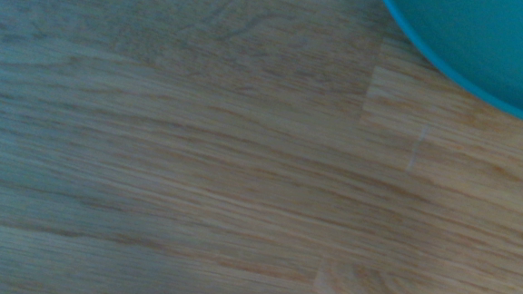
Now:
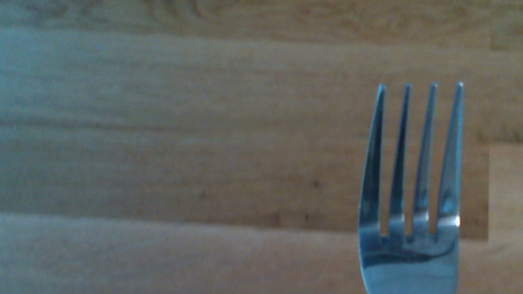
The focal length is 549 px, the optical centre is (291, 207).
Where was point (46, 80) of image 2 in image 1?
out of view
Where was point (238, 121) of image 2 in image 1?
out of view
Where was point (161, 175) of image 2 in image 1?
out of view
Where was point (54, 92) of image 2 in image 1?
out of view
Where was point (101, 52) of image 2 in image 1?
out of view
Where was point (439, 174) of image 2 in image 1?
out of view
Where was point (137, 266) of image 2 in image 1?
out of view
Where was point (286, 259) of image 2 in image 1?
out of view
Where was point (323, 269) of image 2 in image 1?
out of view
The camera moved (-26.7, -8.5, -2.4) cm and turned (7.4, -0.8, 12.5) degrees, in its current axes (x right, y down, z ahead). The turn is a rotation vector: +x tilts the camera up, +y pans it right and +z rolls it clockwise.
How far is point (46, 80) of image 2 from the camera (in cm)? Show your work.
Same point in image 1: out of view, so can't triangulate
Depth ≈ 29.1 cm
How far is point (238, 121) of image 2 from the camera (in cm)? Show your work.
Same point in image 1: out of view, so can't triangulate
Depth ≈ 28.2 cm
